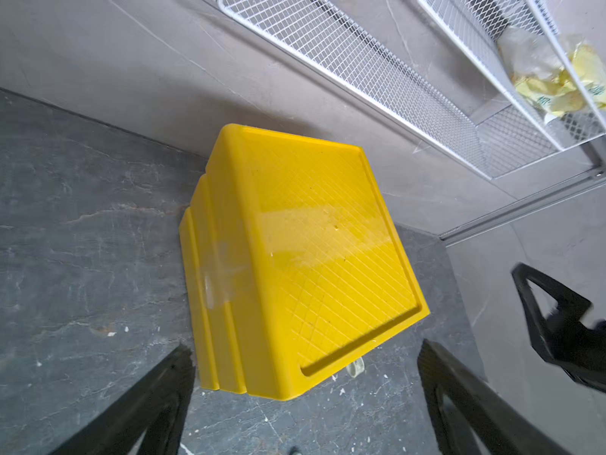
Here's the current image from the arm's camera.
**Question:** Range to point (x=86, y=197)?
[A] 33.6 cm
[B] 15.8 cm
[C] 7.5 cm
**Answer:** A

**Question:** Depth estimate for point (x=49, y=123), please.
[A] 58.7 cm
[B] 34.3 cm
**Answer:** B

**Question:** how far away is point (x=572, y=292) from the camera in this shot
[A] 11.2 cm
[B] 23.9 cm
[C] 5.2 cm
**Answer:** B

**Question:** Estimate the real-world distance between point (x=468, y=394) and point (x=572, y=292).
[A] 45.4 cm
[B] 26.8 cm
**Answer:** B

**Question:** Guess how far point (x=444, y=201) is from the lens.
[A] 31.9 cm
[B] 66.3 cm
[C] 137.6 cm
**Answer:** B

